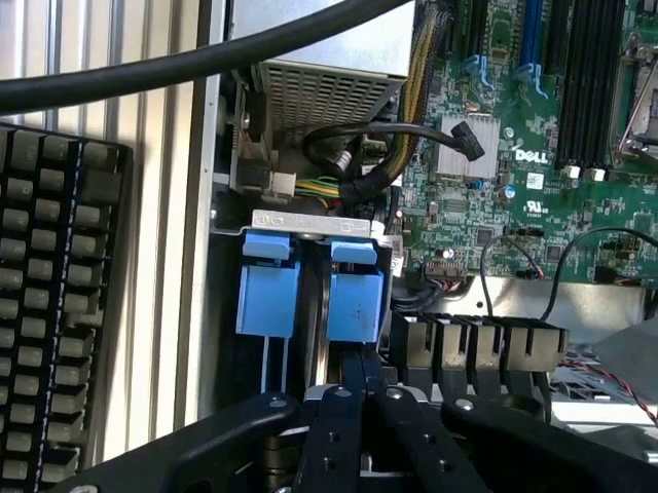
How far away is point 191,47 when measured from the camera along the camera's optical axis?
0.28 metres

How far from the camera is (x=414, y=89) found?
204mm

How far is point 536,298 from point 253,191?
0.821 feet

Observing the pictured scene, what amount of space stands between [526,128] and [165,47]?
0.874ft

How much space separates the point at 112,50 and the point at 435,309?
0.30 metres

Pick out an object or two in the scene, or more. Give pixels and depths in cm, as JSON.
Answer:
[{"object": "blue-framed disk", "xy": [355, 306], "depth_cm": 15.2}]

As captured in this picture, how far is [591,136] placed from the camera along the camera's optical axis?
11.75 inches

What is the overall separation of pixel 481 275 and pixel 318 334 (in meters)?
0.16

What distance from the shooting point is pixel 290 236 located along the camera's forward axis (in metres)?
0.15

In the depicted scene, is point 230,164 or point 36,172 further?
point 36,172

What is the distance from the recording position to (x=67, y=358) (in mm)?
261

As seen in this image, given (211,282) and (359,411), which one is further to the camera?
(211,282)

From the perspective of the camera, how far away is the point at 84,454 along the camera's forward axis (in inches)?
11.02

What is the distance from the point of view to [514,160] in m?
0.30

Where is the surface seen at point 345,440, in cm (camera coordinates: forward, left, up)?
(8.5, -0.4, -4.0)

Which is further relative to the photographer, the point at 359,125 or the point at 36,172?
the point at 36,172

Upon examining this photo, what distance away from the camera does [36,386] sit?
255 mm

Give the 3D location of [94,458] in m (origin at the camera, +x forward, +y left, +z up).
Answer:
(0.298, 0.175, -0.155)
